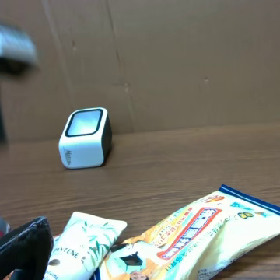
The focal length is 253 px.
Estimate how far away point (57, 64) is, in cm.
60.1
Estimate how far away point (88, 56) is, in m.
0.587
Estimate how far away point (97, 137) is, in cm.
49.9
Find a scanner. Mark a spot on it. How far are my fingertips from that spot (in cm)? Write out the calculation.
Where the fingertips would meet: pixel (171, 231), depth ≈ 9.5 cm
Scanner: pixel (86, 138), depth ≈ 50.1 cm
Ahead = object depth − fingertip depth = 50.1 − 9.5 = 40.6 cm
Right of the fingertips ≈ -17.1 cm
Down from the fingertips ≈ -3.7 cm
Total distance = √(ahead² + right² + down²) = √(40.6² + (-17.1)² + (-3.7)²) = 44.2 cm
